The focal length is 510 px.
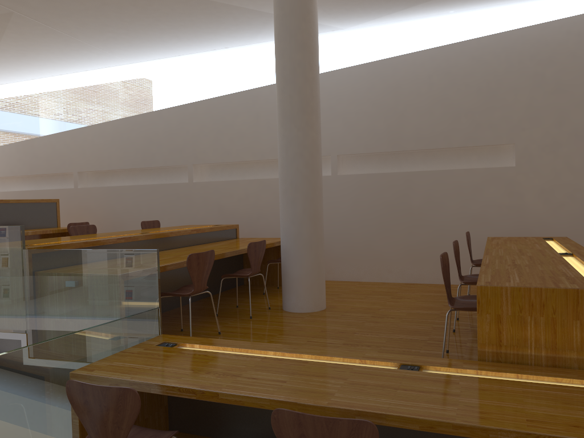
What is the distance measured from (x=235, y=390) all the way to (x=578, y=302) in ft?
5.36

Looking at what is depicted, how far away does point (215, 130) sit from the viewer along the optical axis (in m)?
7.22

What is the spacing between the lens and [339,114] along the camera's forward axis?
652 centimetres

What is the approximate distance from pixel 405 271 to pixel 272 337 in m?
2.83

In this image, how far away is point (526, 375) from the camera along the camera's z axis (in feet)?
7.58

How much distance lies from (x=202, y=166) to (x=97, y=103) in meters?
2.16

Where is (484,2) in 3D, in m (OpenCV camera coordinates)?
(2.17, -2.44, 5.69)

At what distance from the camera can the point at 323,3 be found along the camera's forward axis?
5638 millimetres

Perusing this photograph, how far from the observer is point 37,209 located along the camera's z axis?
7.05m

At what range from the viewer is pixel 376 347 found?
3606 millimetres

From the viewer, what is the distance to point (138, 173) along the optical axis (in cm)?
802

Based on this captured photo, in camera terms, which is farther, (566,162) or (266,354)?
(566,162)

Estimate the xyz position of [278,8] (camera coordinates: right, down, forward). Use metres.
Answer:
(-0.13, -1.99, 4.78)

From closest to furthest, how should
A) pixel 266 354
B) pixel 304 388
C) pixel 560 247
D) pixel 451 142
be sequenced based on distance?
1. pixel 304 388
2. pixel 266 354
3. pixel 560 247
4. pixel 451 142

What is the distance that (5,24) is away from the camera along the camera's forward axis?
20.7 feet

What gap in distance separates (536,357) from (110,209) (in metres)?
6.91

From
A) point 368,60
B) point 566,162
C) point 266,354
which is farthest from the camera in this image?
point 368,60

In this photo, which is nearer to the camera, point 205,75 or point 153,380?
point 153,380

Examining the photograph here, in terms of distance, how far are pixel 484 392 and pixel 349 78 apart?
5023 millimetres

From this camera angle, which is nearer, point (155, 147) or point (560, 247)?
point (560, 247)

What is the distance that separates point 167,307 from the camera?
504cm

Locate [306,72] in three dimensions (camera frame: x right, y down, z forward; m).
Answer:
(0.14, -1.37, 4.73)

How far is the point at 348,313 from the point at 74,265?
2.43m
